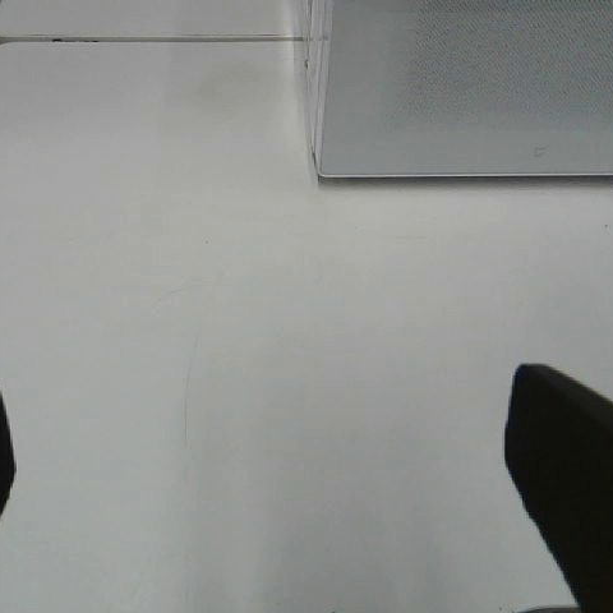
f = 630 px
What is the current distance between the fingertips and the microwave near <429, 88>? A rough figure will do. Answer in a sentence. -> Distance is 0.41 meters.
